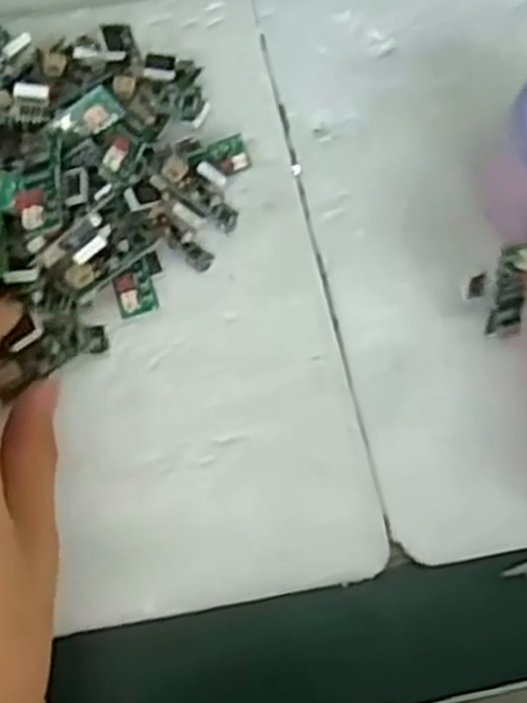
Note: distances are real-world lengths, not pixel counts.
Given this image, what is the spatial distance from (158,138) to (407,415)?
0.14 meters

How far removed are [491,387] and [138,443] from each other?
0.13 meters

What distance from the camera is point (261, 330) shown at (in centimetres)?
32.9

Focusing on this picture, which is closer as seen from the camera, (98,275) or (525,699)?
(98,275)

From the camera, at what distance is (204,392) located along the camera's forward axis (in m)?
0.32

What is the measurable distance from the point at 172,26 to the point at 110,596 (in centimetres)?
23.3

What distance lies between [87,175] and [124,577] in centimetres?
14.0

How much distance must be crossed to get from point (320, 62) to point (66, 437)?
189mm

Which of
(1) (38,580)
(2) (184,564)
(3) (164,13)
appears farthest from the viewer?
(3) (164,13)

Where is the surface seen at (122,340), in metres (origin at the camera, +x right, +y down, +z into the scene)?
(-0.053, -0.005, 0.321)

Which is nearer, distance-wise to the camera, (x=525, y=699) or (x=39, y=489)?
(x=39, y=489)

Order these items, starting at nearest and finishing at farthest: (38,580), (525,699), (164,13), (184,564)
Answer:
1. (38,580)
2. (184,564)
3. (164,13)
4. (525,699)

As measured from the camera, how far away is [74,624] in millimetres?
288

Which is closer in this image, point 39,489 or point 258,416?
point 39,489

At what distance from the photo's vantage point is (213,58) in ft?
1.19

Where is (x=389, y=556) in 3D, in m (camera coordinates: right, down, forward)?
(0.042, 0.069, 0.314)

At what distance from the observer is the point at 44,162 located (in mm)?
307

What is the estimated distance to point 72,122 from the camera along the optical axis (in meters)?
0.31

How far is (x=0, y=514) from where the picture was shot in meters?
0.24

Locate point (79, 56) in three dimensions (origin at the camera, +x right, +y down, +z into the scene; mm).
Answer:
(-74, -119, 336)

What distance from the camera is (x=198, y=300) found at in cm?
32.8

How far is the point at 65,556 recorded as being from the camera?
0.968ft

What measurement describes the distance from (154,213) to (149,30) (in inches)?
3.69
